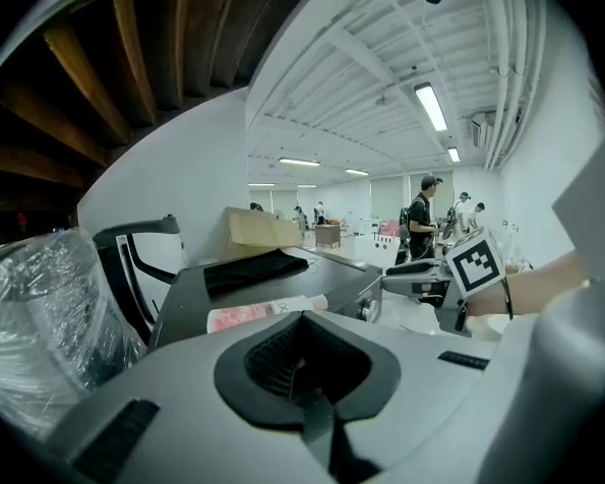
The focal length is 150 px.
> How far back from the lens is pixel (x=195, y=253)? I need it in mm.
The camera is 1286 mm from pixel (x=195, y=253).
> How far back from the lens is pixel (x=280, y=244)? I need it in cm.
Somewhere near 105.5 cm.
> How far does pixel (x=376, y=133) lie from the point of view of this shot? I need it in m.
That's 2.551 m.
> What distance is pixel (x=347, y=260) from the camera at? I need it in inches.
That's 23.1 in.
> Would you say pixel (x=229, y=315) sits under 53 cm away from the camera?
Yep.
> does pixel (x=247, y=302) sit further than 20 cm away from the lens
Yep.
